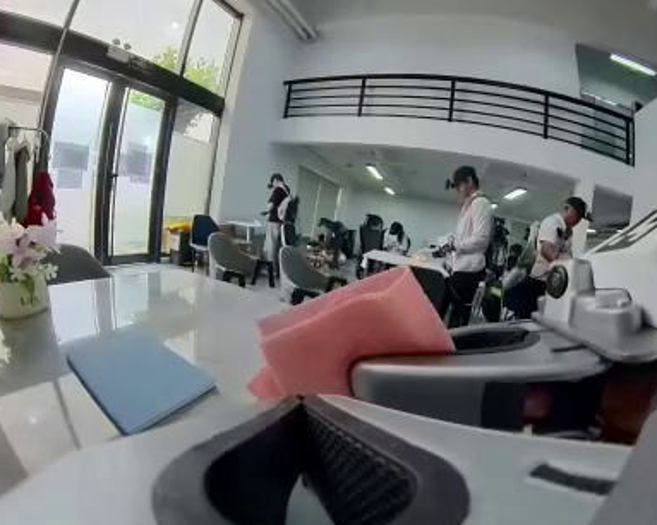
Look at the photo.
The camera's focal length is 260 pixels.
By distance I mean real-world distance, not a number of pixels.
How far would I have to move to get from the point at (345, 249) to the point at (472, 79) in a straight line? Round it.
around 4.0 m

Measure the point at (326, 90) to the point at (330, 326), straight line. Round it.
around 5.3 m

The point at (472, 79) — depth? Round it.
around 3.4 m

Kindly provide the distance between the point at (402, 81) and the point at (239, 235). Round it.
around 3.8 m

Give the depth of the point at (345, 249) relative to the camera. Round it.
around 5.7 m

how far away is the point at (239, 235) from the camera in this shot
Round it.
around 4.0 m

